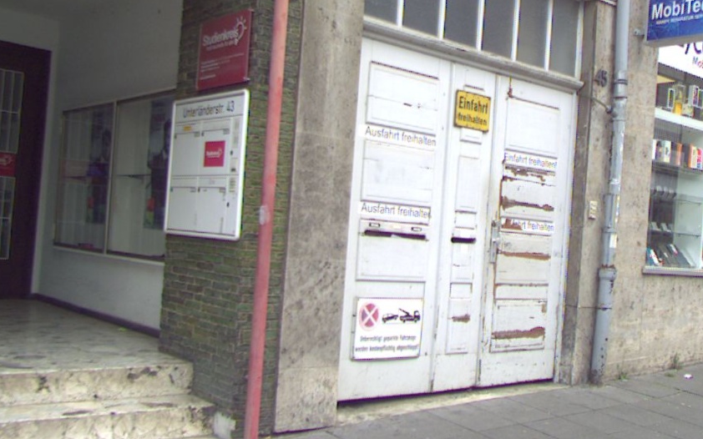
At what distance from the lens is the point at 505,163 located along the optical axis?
6.19m

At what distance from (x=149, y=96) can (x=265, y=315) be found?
2707 millimetres

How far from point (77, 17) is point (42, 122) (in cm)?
105

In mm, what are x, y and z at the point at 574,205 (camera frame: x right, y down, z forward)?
(1807, -104, 6614)

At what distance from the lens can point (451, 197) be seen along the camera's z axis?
19.2 feet

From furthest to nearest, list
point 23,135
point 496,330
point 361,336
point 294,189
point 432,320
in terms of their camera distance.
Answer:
point 23,135 → point 496,330 → point 432,320 → point 361,336 → point 294,189

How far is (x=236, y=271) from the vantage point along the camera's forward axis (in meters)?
4.70

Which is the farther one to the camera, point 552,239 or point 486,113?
point 552,239

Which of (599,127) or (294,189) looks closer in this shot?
(294,189)

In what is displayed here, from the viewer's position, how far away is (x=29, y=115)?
8.15m

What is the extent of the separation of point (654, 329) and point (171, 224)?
4.29 m

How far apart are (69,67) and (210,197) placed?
146 inches

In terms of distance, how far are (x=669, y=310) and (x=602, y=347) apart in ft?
3.56

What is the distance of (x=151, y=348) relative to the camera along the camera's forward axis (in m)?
5.47

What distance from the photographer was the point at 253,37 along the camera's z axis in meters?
4.75

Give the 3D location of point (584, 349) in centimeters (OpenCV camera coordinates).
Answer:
(187, 100, 654)

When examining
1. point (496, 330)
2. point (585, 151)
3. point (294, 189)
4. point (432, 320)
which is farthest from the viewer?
point (585, 151)

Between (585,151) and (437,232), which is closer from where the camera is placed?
(437,232)

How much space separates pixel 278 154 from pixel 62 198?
3.99 metres

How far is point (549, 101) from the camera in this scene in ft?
21.1

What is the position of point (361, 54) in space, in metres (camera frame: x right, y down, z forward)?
(0.07, -0.97, 5.09)

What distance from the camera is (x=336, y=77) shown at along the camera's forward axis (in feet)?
16.4

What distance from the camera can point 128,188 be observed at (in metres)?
6.87
